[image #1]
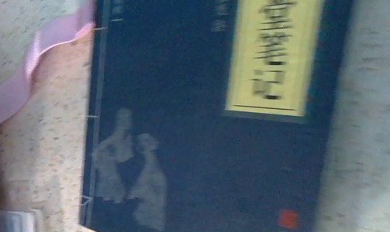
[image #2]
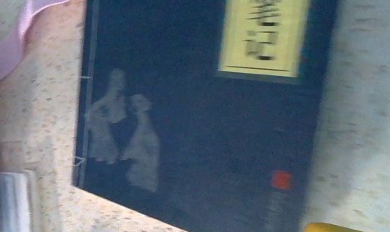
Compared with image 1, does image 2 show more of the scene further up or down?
down

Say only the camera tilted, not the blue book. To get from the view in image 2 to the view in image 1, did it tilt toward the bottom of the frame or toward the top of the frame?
toward the top of the frame

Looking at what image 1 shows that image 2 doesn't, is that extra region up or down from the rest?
up

